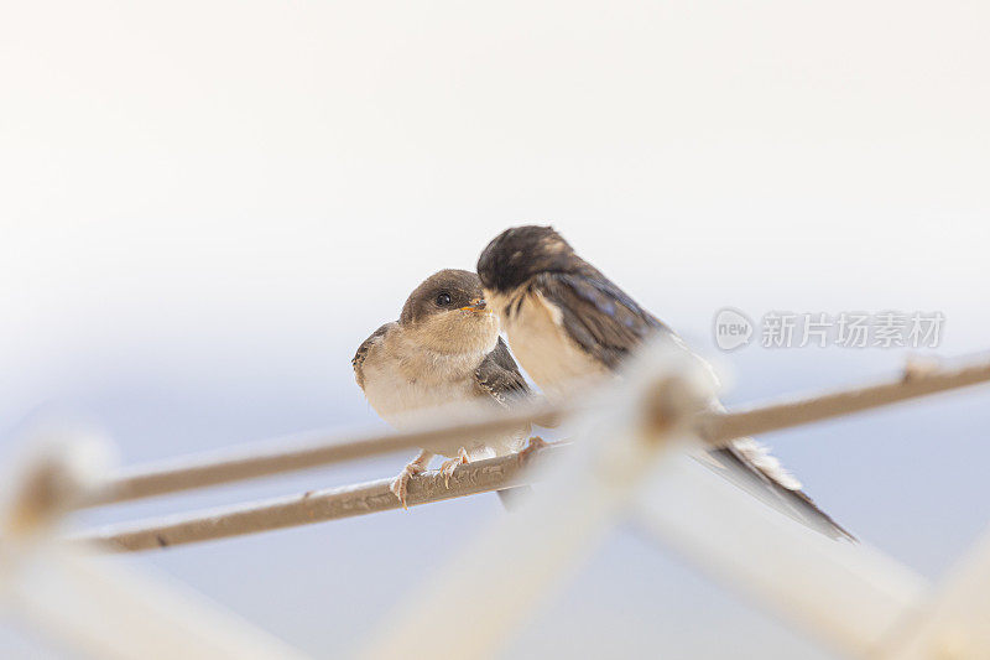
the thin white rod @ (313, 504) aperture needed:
0.009 m.
